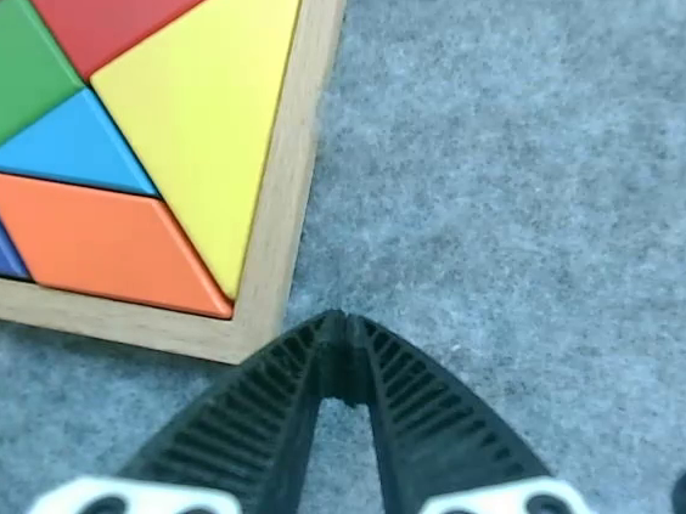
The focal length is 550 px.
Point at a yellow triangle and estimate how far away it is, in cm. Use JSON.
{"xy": [191, 95], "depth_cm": 13.6}
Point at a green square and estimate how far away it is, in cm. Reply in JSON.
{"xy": [27, 77], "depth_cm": 13.9}
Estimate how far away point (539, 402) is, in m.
0.132
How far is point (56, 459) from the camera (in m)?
0.135
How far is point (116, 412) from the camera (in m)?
0.136
